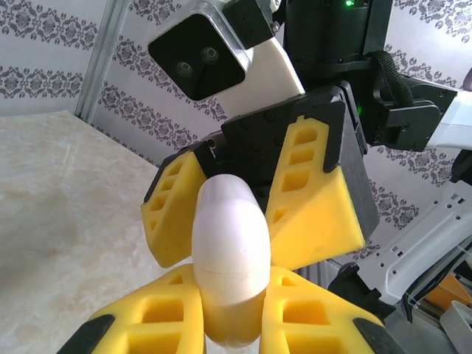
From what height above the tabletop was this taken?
34.1 centimetres

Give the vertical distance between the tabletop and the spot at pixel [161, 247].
25.1 centimetres

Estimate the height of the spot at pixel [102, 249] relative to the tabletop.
0.0 centimetres

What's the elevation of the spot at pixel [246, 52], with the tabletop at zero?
34.2 centimetres

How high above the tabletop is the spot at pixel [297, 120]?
32.8 centimetres

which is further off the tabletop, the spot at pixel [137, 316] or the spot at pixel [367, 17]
The spot at pixel [367, 17]

